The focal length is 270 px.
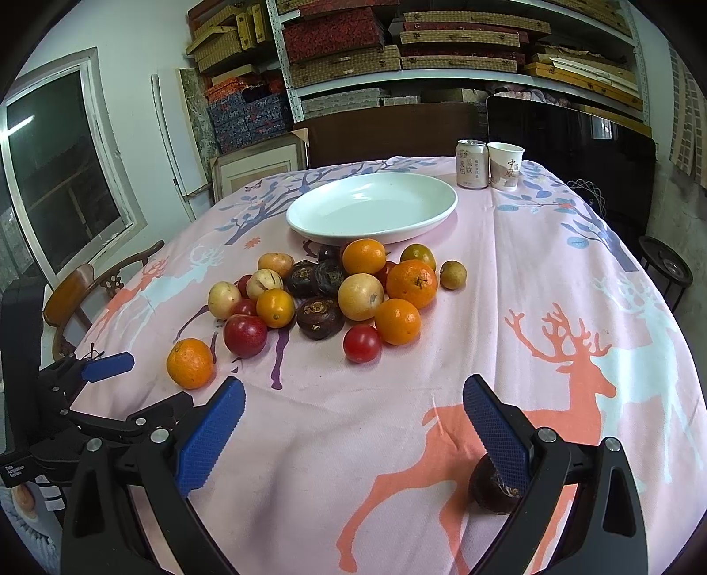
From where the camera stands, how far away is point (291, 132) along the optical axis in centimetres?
114.9

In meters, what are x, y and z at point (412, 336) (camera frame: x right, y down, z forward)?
(0.045, 0.027, 0.208)

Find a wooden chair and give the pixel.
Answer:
[89, 291]

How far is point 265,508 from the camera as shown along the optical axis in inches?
5.04

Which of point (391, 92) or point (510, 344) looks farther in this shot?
point (391, 92)

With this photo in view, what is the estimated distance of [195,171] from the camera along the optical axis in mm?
1288

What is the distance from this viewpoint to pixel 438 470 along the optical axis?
0.135m

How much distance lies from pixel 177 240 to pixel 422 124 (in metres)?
1.087

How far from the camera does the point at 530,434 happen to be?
6.6 cm

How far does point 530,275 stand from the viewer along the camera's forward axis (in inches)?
9.62

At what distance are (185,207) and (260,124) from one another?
2.116 feet

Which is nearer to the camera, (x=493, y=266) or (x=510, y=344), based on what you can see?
(x=510, y=344)

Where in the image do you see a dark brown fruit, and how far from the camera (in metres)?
(492, 488), 0.104 metres

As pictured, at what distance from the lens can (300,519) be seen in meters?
0.122

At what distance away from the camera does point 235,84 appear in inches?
43.79

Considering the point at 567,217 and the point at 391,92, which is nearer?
the point at 567,217

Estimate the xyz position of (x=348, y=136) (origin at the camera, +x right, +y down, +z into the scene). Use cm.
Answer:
(-3.0, -78.9, 112.7)

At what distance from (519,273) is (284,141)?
4.349 feet

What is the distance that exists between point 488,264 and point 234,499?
1.051 feet
